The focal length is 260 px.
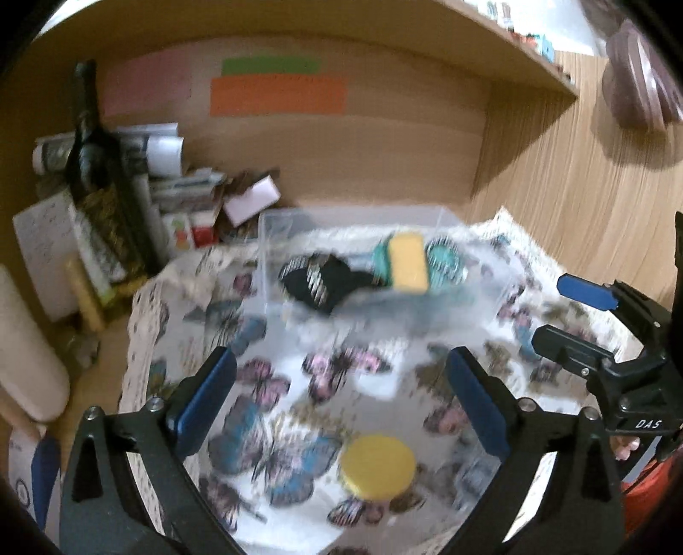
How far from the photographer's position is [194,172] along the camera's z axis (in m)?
0.287

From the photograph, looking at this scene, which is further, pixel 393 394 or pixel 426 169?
pixel 426 169

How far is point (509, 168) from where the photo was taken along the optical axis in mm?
409

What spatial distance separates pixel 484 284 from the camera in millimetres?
231

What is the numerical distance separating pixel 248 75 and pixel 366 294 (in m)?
0.343

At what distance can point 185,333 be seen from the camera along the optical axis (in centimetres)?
22.4

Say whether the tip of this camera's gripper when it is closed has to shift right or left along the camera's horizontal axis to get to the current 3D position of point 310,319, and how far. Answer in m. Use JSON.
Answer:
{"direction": "left", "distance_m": 0.023}

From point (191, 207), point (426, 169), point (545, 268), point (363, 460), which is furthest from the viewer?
point (426, 169)

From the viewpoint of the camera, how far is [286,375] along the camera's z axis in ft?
0.685

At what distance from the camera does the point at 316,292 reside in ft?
0.556

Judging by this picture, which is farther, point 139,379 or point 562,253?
point 562,253

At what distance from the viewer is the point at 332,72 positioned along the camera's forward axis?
309 mm

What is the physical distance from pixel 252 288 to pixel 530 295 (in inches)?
15.56

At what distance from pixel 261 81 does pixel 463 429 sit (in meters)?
0.473

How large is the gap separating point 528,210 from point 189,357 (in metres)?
0.562

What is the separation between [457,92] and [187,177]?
1.586 ft

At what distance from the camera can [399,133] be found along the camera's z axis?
0.404 meters

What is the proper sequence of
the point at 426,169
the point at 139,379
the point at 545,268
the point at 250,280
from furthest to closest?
the point at 426,169, the point at 545,268, the point at 250,280, the point at 139,379

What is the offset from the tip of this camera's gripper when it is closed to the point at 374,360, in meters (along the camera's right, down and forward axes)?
(0.031, 0.043, 0.102)

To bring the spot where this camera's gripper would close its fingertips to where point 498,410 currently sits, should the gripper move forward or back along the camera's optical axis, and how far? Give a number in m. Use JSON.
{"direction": "back", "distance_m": 0.068}

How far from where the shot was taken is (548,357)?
0.108m

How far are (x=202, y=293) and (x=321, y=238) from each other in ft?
0.637

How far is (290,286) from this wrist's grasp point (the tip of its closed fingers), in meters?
0.065

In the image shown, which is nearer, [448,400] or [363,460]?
[363,460]

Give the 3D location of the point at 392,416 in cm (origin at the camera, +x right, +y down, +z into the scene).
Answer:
(4.0, 11.2, 18.5)

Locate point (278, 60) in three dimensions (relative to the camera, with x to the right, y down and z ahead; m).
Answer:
(-0.090, -0.309, 0.274)

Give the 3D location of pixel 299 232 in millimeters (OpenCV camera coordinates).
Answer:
(-54, -56, 330)
